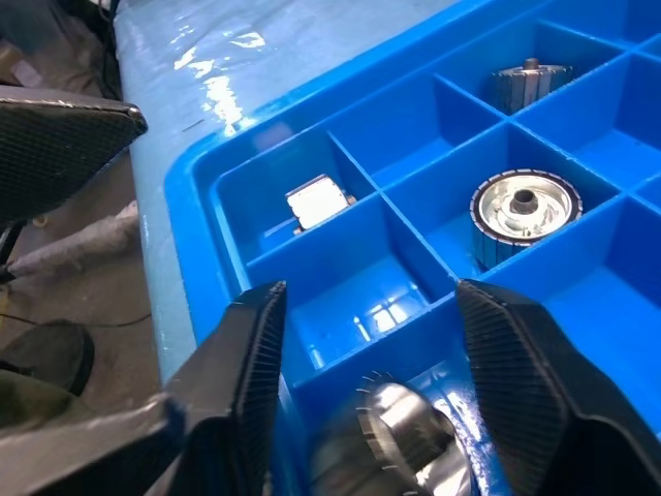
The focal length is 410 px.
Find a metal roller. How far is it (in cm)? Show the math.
Pixel: (522, 206)
Endpoints: (473, 232), (564, 180)
Apparent size = √((564 - 473)² + (232 - 180)²) = 105 px
Physical size ≈ 3.7 cm
Distance from the camera = focal length × physical size / apparent size = 410 × 3.7 / 105 = 14.4 cm
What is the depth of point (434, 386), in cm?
14.1
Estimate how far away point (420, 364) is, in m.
0.14
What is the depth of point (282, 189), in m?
0.19
